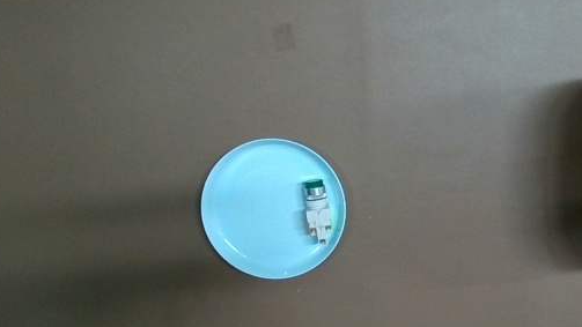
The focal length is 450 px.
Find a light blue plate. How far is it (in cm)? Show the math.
Position in the image: (253, 205)
Endpoints: (209, 240), (337, 177)
Size in the image = √((337 - 209)² + (240 - 177)²) = 143 px
True size ≈ 18.5 cm
Distance = focal length × true size / size in the image = 450 × 18.5 / 143 = 58.2 cm
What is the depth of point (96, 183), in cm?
57.7
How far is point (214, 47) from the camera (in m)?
0.547
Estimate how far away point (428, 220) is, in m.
0.596
